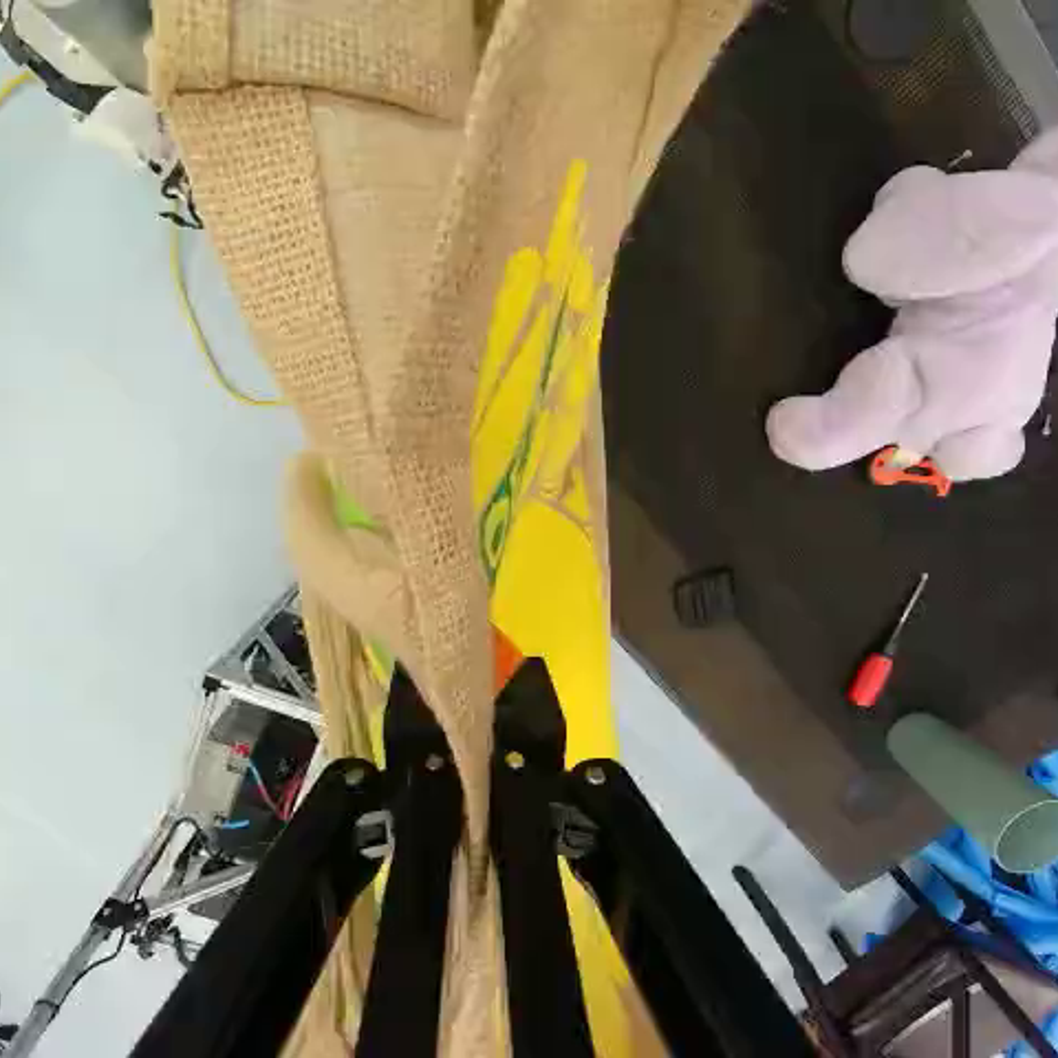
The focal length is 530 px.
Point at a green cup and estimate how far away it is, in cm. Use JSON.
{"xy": [1021, 825], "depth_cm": 52.8}
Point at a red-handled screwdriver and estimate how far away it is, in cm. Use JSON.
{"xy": [871, 677], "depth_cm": 61.7}
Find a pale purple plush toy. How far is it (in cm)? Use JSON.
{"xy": [977, 254], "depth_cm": 37.9}
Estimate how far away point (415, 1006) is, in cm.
8.2
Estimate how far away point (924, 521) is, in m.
0.586
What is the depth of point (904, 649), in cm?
63.1
